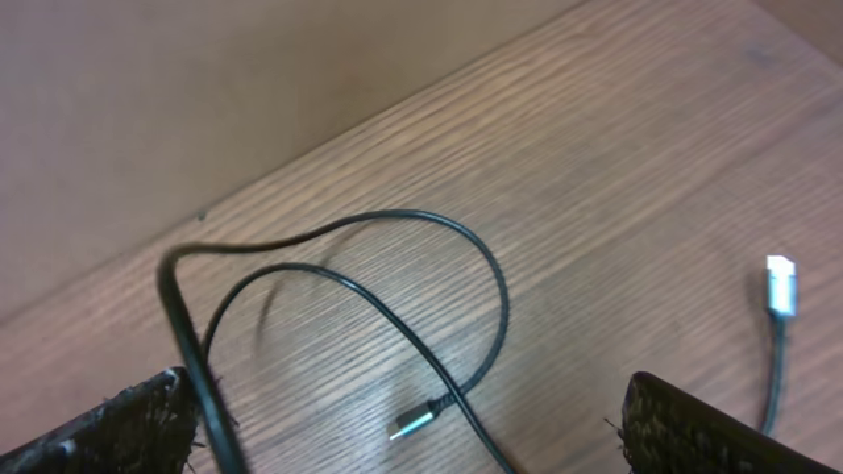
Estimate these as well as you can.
how far ahead of the gripper tips is the silver-tipped plug at (x=408, y=423) along its axis 11 cm
